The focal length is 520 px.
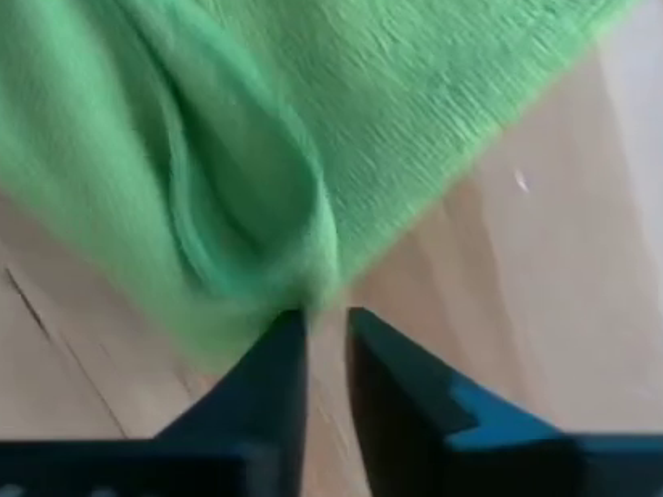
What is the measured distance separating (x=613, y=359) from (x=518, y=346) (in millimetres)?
25

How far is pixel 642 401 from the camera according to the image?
0.14 metres

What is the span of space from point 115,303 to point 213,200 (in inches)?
1.38

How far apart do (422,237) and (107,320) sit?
7.8 centimetres

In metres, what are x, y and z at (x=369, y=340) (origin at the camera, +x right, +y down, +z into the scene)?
(0.006, 0.015, 0.089)

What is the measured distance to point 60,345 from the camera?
12.0cm

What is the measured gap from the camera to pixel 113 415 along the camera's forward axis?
4.96 inches

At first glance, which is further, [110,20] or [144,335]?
[144,335]

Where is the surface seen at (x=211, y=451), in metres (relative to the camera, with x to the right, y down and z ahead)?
(-0.008, 0.014, 0.035)

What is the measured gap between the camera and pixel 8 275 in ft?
0.38

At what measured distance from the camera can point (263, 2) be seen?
0.352ft

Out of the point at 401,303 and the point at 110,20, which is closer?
the point at 110,20

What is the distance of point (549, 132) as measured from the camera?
0.411ft

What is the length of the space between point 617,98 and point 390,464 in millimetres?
99

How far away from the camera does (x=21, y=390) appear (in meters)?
0.12

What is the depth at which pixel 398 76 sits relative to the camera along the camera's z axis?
0.11 metres

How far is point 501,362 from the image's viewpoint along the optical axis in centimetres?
13.7

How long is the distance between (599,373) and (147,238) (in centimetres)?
11.8

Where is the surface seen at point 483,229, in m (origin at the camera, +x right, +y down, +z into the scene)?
(0.035, -0.005, 0.128)

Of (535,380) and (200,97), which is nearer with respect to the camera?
(200,97)
